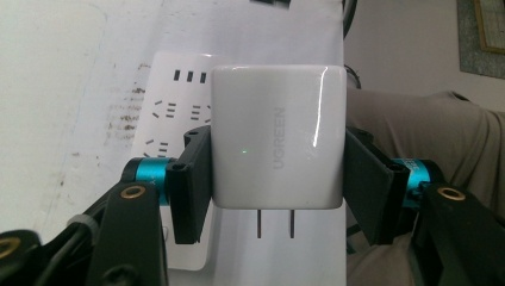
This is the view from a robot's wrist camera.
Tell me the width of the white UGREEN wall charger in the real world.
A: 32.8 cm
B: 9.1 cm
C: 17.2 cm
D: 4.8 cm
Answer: D
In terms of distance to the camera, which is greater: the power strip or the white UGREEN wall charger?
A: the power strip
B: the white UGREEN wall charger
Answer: A
